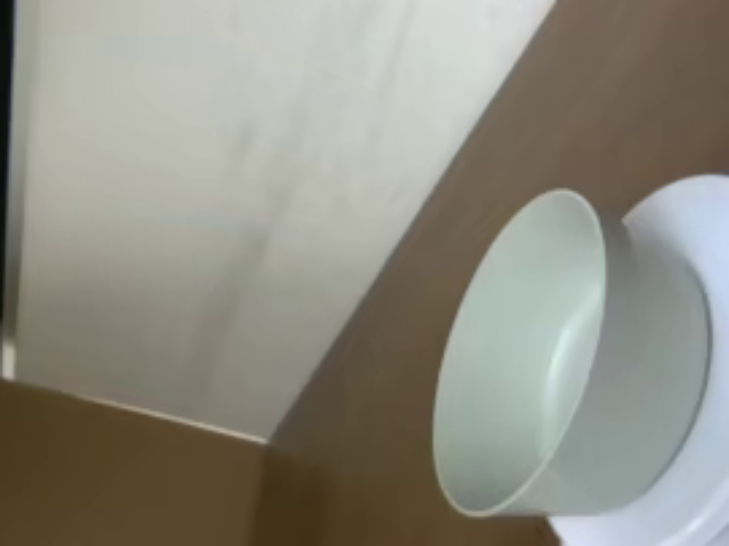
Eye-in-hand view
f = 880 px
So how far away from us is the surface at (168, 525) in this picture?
approximately 106.9 centimeters
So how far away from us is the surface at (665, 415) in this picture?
approximately 28.5 centimeters
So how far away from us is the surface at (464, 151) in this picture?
approximately 73.6 centimeters
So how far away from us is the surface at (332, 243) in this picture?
approximately 85.9 centimeters
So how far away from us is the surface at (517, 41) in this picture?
approximately 67.8 centimeters
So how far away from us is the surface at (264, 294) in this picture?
approximately 92.7 centimeters
